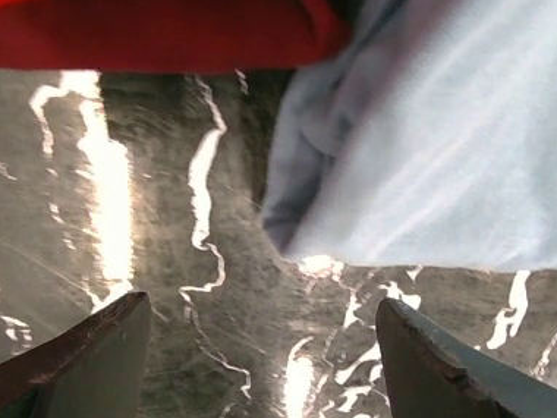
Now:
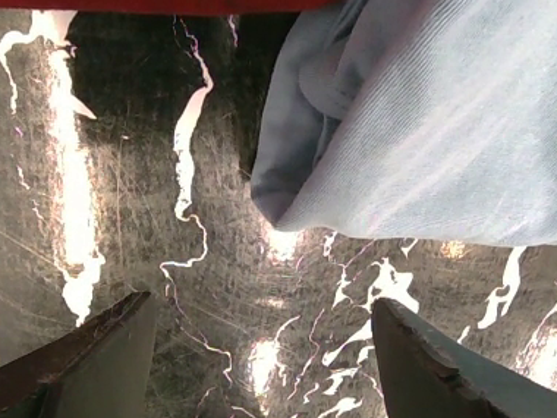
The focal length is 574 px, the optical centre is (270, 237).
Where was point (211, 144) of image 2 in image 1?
[225, 180]
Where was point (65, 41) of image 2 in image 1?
[94, 94]
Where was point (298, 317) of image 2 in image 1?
[311, 338]
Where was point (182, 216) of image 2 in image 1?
[200, 245]
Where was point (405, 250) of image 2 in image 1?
[411, 274]
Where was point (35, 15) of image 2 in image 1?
[66, 73]
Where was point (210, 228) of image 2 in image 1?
[226, 256]
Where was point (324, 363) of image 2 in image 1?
[338, 381]
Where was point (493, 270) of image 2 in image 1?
[499, 293]
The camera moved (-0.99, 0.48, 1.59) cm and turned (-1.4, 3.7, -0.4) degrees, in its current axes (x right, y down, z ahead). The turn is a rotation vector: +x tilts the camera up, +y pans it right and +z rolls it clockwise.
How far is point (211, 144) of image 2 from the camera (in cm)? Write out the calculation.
Match in image 1: (225, 180)
Lens distortion: small
Without the rotation = (225, 180) rotated by (1.4, -3.7, 0.4) degrees = (188, 165)
Disparity in x = 188 - 211 = -23 px
Pixels from centre = 188 - 270 = -82 px
Depth = (focal length × move right - pixels from centre × move ahead) / disparity = (574 × (-0.99) - (-82) × 1.59) / (-23) = (-568.26 - (-130.38)) / (-23) = -437.88 / (-23) = 19.0 cm
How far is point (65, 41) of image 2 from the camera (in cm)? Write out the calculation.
Match in image 1: (94, 94)
Lens distortion: small
Without the rotation = (94, 94) rotated by (1.4, -3.7, 0.4) degrees = (52, 74)
Disparity in y = 74 - 41 = 33 px
Pixels from centre = 74 - 237 = -163 px
Depth = (focal length × move down - pixels from centre × move ahead) / disparity = (574 × 0.48 - (-163) × 1.59) / 33 = (275.52 - (-259.17)) / 33 = 534.69 / 33 = 16.2 cm
